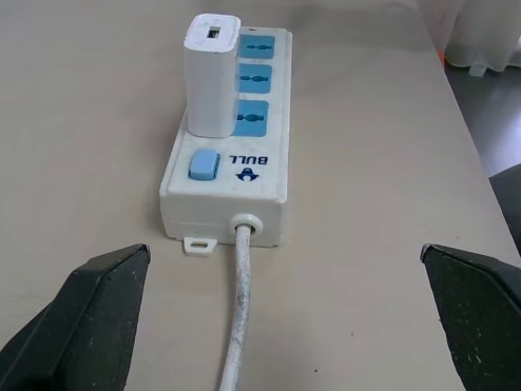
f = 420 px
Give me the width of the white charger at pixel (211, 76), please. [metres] roughly 0.023 metres
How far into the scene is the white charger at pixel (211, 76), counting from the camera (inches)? roughly 7.0 inches
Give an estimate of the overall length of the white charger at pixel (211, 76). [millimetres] roughly 55 millimetres
